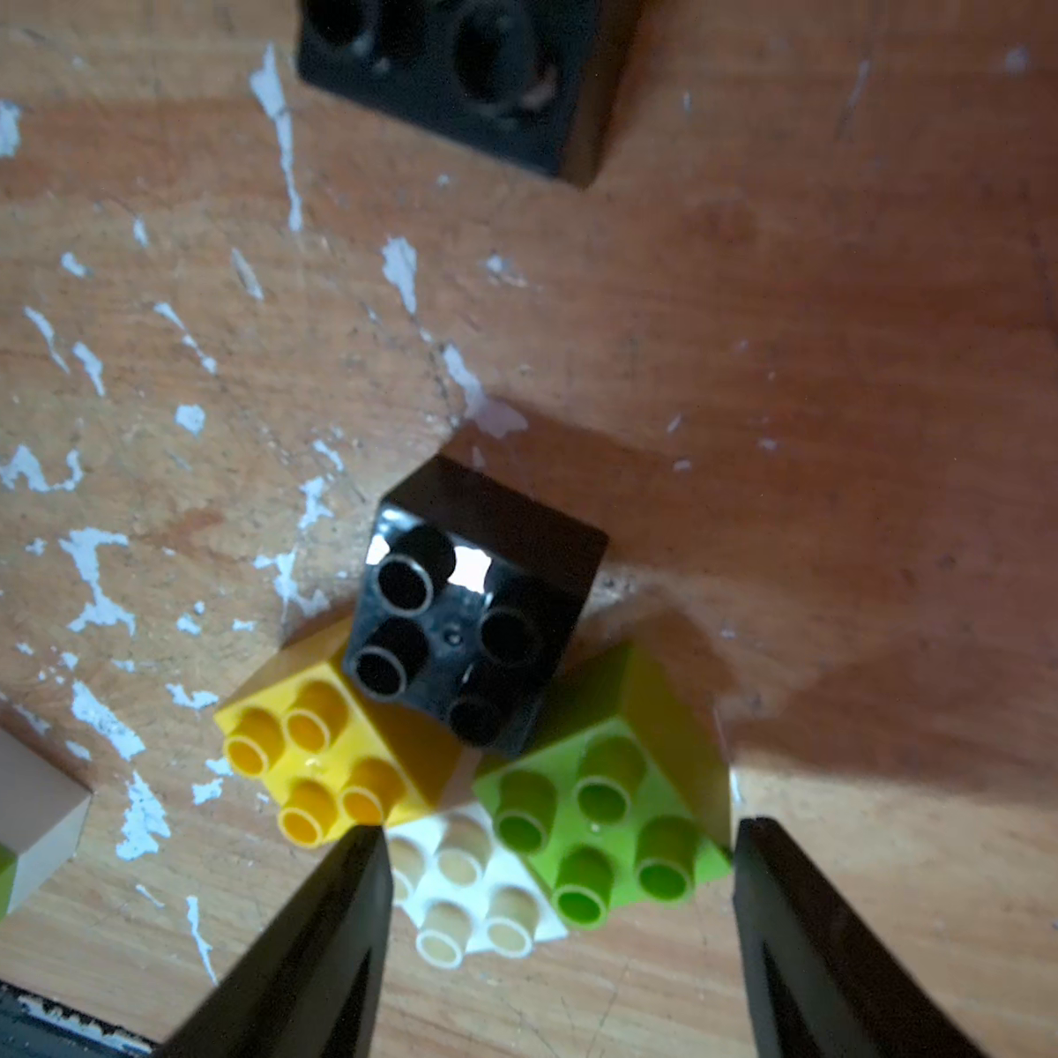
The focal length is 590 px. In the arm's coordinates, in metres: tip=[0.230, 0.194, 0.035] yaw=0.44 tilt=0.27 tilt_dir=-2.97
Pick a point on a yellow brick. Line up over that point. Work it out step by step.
Yellow brick: pixel (346, 758)
Where the gripper would land: (570, 834)
Gap right in the image ~ -0.040 m
Gap up in the image ~ 0.006 m
Image right, in the arm's axes = (cos(yaw), sin(yaw)) = (cos(0.44), sin(0.44)) = (0.905, 0.426)
Image up, in the arm's axes = (-sin(yaw), cos(yaw)) = (-0.426, 0.905)
Move = gap right * image right + gap up * image up = -0.040 * (0.905, 0.426) + 0.006 * (-0.426, 0.905) = (-0.039, -0.012) m
Target = tip + move = (0.230, 0.194) + (-0.039, -0.012) = (0.191, 0.182) m
Length of the move = sqrt((-0.039)**2 + (-0.012)**2) = 0.041 m
Lined up before the move (within 0.02 m)? 0.041 >= 0.02, so no
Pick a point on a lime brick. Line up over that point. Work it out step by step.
Lime brick: pixel (611, 806)
Where the gripper would land: (570, 834)
Gap right in the image ~ 0.007 m
Gap up in the image ~ 0.008 m
Image right, in the arm's axes = (cos(yaw), sin(yaw)) = (cos(0.44), sin(0.44)) = (0.905, 0.426)
Image up, in the arm's axes = (-sin(yaw), cos(yaw)) = (-0.426, 0.905)
Move = gap right * image right + gap up * image up = 0.007 * (0.905, 0.426) + 0.008 * (-0.426, 0.905) = (0.003, 0.010) m
Target = tip + move = (0.230, 0.194) + (0.003, 0.010) = (0.233, 0.204) m
Length of the move = sqrt(0.003**2 + 0.010**2) = 0.010 m
Lined up before the move (within 0.02 m)? 0.010 < 0.02, so yes
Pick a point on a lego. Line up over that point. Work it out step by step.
Lego: pixel (482, 563)
Where the gripper would land: (570, 834)
Gap right in the image ~ -0.013 m
Gap up in the image ~ 0.045 m
Image right, in the arm's axes = (cos(yaw), sin(yaw)) = (cos(0.44), sin(0.44)) = (0.905, 0.426)
Image up, in the arm's axes = (-sin(yaw), cos(yaw)) = (-0.426, 0.905)
Move = gap right * image right + gap up * image up = -0.013 * (0.905, 0.426) + 0.045 * (-0.426, 0.905) = (-0.031, 0.035) m
Target = tip + move = (0.230, 0.194) + (-0.031, 0.035) = (0.199, 0.229) m
Length of the move = sqrt((-0.031)**2 + 0.035**2) = 0.047 m
Lined up before the move (within 0.02 m)? 0.047 >= 0.02, so no
